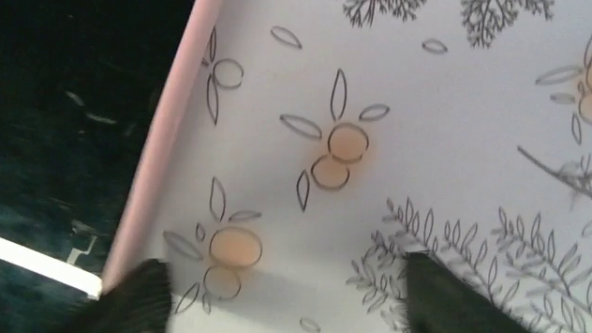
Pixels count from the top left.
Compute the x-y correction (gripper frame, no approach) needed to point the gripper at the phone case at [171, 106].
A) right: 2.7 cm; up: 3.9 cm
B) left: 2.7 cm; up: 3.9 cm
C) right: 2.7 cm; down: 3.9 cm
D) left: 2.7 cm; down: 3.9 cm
B
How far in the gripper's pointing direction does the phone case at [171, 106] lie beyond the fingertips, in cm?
1.2 cm
